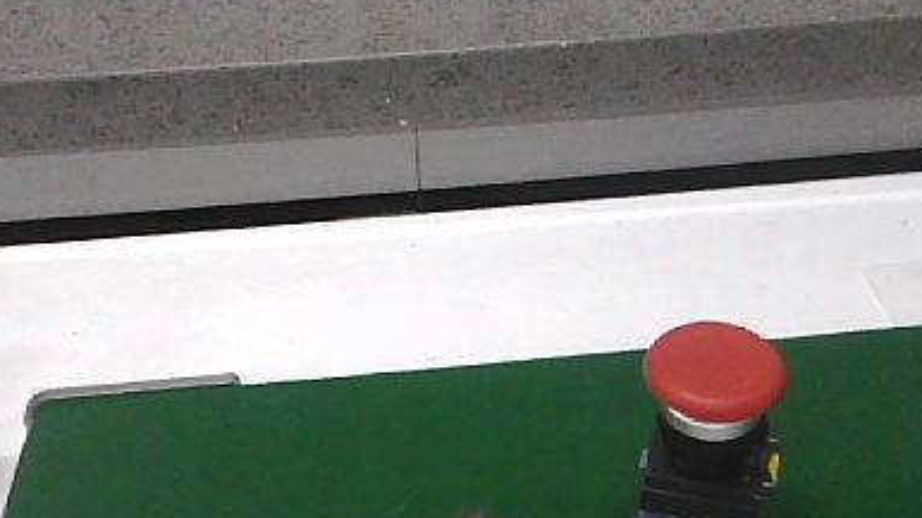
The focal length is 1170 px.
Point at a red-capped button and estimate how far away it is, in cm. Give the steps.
Pixel: (710, 371)
Endpoints: (646, 373), (784, 373)
Size in the image = 784 - 646 = 138 px
Actual size ≈ 3.7 cm
Depth = focal length × actual size / size in the image = 1170 × 3.7 / 138 = 31.4 cm
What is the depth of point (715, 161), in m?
0.628
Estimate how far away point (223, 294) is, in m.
0.585
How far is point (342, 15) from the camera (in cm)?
59.5
